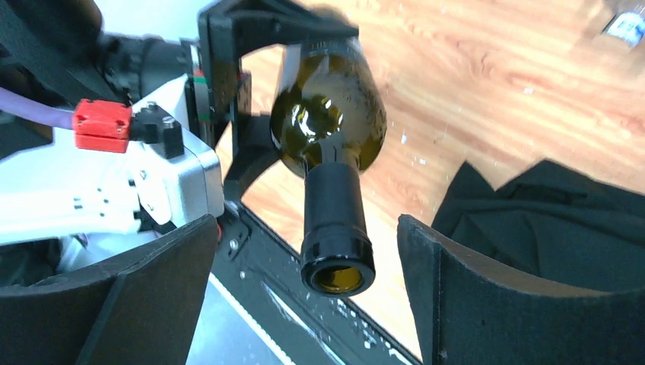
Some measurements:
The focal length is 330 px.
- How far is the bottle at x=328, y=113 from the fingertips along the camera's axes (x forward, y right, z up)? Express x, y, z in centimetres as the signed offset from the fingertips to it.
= (3.6, 1.1, 5.7)
